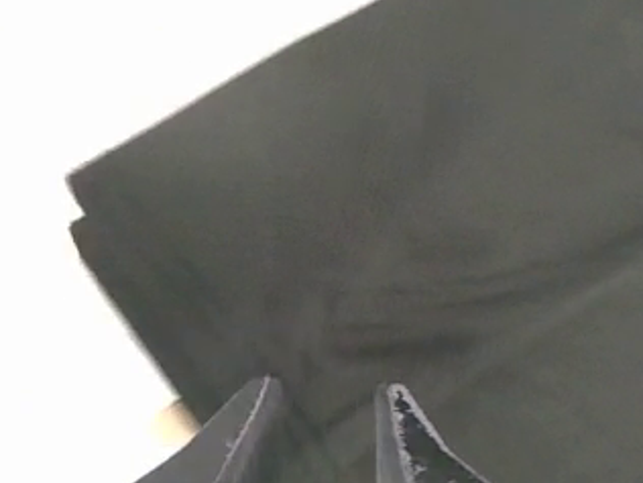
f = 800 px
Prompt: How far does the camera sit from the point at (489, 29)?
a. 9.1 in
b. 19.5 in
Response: a. 9.1 in

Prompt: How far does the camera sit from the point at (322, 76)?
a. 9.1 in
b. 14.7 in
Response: a. 9.1 in

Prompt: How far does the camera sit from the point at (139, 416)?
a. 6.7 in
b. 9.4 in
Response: b. 9.4 in

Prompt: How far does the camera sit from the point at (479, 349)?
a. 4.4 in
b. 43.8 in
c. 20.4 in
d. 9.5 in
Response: d. 9.5 in

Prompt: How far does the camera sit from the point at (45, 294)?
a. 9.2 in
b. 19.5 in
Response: a. 9.2 in

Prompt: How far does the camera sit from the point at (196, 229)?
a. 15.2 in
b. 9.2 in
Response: b. 9.2 in

